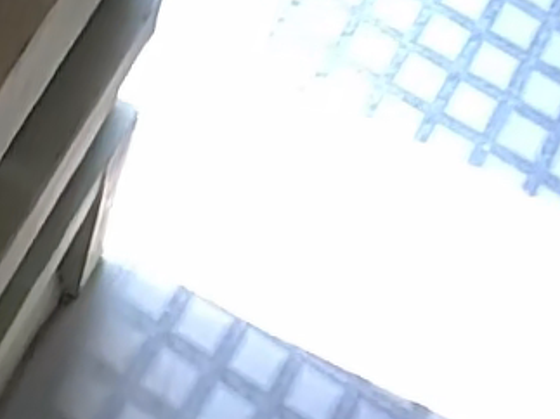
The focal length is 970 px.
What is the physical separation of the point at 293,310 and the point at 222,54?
45.8cm

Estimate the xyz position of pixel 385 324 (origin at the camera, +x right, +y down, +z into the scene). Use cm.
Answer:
(17.0, 19.2, 170.5)

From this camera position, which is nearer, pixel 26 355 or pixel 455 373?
pixel 26 355

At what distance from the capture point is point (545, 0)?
71.80 inches

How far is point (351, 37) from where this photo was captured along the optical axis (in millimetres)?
1746

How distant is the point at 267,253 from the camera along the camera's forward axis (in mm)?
1706

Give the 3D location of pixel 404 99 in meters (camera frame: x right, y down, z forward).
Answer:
(0.210, -0.192, 1.754)

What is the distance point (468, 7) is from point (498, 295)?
505 millimetres

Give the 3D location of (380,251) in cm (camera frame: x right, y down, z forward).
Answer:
(16.5, 7.1, 172.7)

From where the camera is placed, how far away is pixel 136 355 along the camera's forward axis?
148.3 cm

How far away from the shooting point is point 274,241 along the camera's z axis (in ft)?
5.615

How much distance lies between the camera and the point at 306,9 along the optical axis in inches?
67.99

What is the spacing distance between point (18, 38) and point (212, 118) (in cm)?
129.3

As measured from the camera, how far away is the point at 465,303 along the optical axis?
67.42 inches

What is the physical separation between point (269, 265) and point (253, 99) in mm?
288

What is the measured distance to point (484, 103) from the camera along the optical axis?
1.754 m

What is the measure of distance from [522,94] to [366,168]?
286 millimetres

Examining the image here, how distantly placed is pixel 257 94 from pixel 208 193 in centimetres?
19.0

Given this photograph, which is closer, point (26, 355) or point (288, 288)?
point (26, 355)

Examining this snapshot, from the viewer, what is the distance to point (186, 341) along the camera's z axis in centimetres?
150.8
